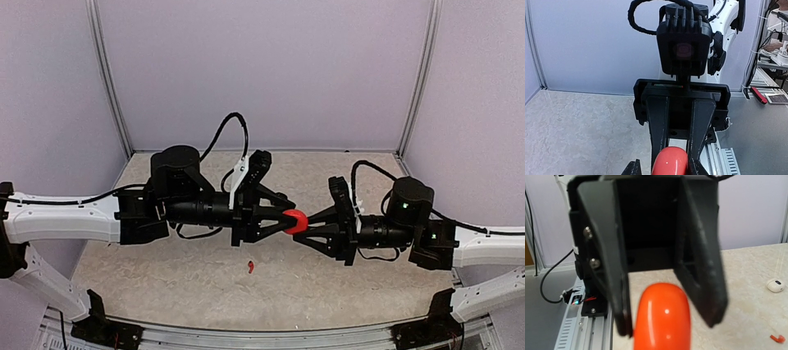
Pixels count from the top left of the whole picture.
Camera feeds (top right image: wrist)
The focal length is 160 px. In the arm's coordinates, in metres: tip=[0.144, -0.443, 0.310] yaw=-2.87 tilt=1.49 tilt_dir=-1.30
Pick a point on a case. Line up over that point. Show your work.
Case: pixel (668, 172)
Going straight down, the gripper lands at: (663, 167)
Error right in the image ≈ 0.003 m
Error up in the image ≈ -0.008 m
Image right, in the arm's axes = (cos(yaw), sin(yaw)) = (cos(-2.87), sin(-2.87)) = (-0.963, -0.268)
Image up, in the arm's axes = (-sin(yaw), cos(yaw)) = (0.268, -0.963)
Move = error right × image right + error up × image up = 0.003 × (-0.963, -0.268) + (-0.008) × (0.268, -0.963) = (-0.005, 0.007) m
Goal = tip + move = (0.144, -0.443) + (-0.005, 0.007) = (0.139, -0.436) m
Distance to move = √((-0.005)² + 0.007²) = 0.009 m
Lined up before the move (within 0.02 m)? 0.009 < 0.02, so yes
